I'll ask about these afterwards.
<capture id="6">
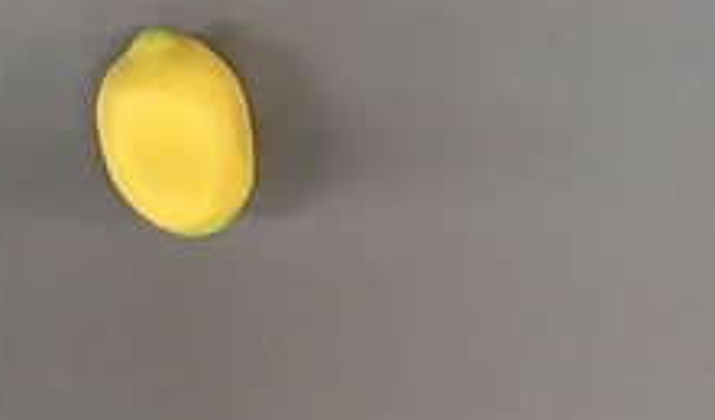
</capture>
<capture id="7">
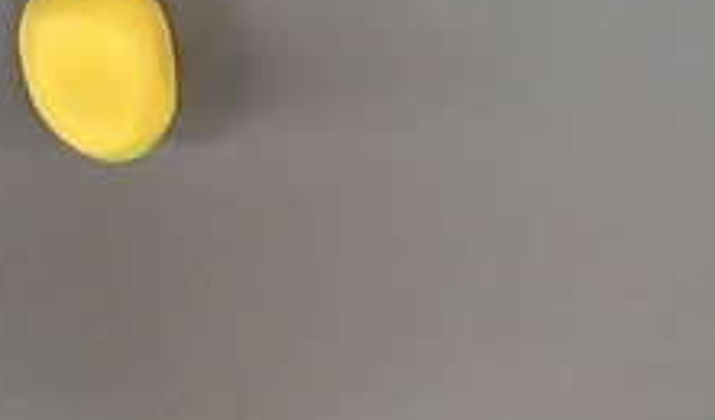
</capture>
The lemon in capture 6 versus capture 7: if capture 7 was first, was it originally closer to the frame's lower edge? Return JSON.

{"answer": "no"}

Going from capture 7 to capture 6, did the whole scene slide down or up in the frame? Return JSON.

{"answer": "down"}

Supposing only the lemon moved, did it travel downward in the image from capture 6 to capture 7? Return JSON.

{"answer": "no"}

